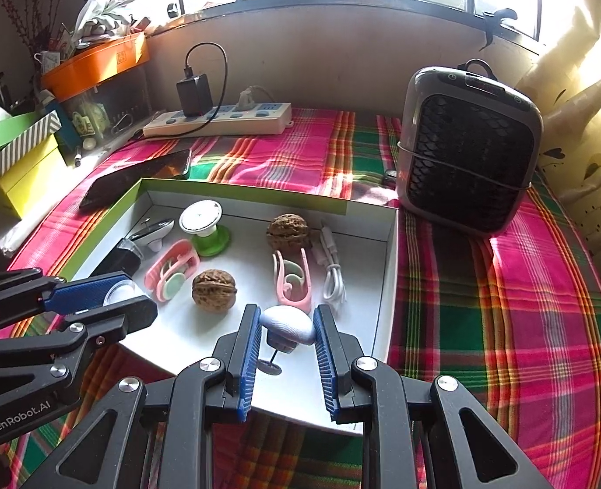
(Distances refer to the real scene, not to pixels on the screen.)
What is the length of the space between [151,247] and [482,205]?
278 millimetres

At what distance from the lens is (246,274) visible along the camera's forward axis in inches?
7.67

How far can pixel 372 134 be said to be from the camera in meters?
0.357

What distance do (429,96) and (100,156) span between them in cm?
54.9

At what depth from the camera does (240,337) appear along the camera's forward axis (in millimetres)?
94

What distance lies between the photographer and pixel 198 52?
431 millimetres

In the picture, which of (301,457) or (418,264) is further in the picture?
(418,264)

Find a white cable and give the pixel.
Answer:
(332, 275)

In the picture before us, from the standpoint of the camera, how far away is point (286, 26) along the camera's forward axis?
0.364 meters

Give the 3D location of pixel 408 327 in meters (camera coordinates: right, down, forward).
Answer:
(0.072, 0.055, 0.163)

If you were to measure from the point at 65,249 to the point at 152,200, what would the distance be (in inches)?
5.17

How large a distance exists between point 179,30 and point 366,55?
39.2 cm

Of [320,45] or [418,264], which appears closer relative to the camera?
[418,264]

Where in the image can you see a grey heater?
(468, 147)

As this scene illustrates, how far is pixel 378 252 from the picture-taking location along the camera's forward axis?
0.201 metres

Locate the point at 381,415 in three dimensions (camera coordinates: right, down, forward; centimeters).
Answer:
(2.2, 4.4, 5.8)

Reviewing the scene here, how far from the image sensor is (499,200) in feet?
0.557

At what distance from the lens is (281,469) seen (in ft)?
0.350

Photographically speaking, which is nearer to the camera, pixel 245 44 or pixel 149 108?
pixel 245 44
